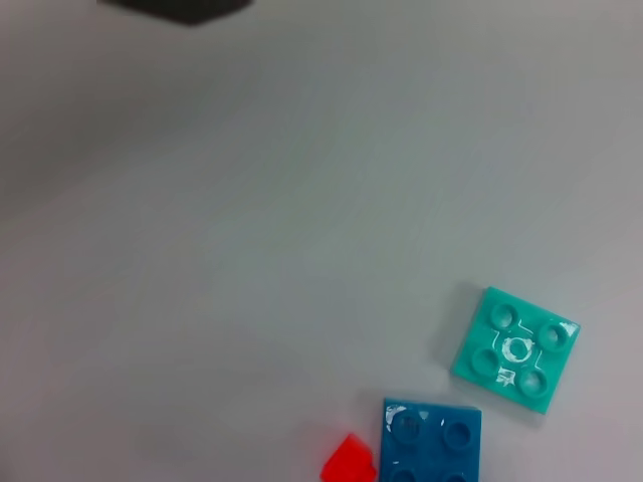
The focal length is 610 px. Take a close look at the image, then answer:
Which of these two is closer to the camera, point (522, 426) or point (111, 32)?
point (522, 426)

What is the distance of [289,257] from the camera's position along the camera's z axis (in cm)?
21.8

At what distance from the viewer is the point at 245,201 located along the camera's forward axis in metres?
0.223

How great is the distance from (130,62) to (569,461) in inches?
8.29

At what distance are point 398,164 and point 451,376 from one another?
0.076m

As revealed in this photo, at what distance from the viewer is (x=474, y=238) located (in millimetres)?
213

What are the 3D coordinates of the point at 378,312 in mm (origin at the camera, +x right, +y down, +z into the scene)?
(22, 24, 212)

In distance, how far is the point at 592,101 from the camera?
21.7 cm

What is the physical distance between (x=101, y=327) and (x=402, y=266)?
0.109 m

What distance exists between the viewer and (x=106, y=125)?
0.233 metres

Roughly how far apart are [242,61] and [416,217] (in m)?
0.088

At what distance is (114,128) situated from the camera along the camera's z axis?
23.3 cm

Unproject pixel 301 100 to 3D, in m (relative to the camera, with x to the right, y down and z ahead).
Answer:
(-0.005, -0.054, 0.228)

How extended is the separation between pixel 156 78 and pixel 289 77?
0.051 metres

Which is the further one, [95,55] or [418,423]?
[95,55]

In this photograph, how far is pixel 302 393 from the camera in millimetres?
210

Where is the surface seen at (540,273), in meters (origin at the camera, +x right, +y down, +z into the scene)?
(0.076, 0.010, 0.209)

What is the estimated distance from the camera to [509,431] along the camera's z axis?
0.202m

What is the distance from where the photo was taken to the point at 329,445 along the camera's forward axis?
206mm

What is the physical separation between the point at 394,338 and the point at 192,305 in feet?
0.237

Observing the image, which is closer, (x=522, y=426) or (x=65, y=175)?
(x=522, y=426)
